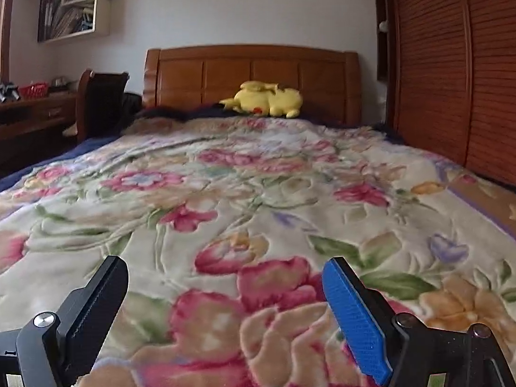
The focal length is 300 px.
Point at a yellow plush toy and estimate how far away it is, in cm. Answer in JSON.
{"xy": [257, 98], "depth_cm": 159.2}
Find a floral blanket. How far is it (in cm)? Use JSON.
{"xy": [226, 368], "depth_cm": 21.4}
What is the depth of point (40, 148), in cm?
148.3
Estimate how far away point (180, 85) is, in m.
1.828
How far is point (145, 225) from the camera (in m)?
0.481
